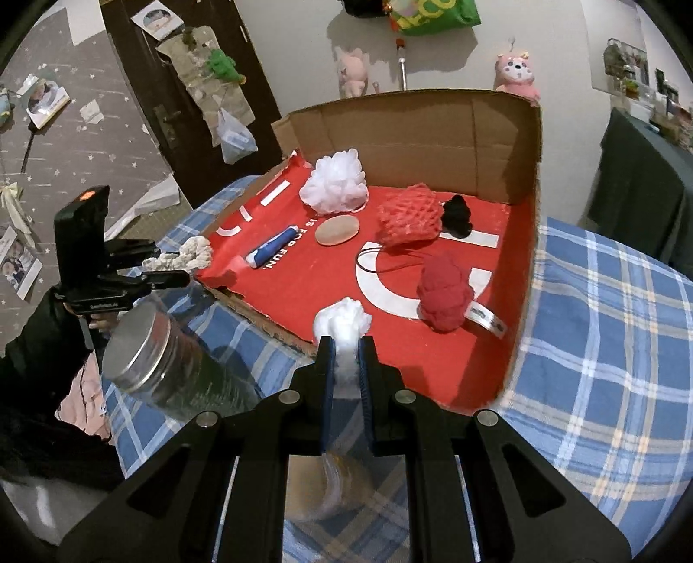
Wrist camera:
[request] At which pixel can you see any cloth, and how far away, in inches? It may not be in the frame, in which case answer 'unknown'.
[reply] <186, 253>, 9 in
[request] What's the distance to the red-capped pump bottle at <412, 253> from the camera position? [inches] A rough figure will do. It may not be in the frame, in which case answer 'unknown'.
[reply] unknown
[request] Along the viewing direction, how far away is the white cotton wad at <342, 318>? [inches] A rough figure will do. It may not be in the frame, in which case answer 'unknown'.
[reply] 5
